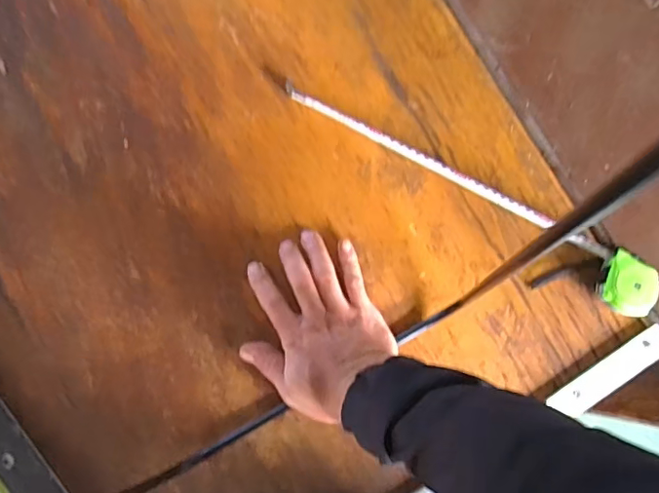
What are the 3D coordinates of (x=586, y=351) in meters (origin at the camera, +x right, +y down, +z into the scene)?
(0.278, 0.113, 0.557)

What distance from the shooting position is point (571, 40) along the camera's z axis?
592 mm

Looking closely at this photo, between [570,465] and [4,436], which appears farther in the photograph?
[4,436]

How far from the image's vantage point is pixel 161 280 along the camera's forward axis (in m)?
0.573

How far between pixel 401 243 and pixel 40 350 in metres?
0.376

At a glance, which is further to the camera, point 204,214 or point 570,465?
point 204,214

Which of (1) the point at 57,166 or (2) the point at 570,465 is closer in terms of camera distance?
(2) the point at 570,465

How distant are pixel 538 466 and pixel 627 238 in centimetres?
37.4

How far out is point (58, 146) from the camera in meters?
0.586

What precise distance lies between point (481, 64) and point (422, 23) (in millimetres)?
75

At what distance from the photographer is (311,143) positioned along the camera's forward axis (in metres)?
0.587

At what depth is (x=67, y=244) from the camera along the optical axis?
0.581m

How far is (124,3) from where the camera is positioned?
23.64 inches

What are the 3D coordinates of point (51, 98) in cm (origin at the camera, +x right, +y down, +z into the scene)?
(-27.1, -14.2, 58.9)

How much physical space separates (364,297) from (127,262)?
24.0 cm

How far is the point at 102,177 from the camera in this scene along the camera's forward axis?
58.5 centimetres

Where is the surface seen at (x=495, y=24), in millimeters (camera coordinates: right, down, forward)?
(180, -236, 594)

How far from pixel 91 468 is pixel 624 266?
57.4 cm

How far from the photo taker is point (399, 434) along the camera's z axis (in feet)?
1.416

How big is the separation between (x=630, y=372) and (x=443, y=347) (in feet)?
0.686

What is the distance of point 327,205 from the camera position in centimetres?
58.4
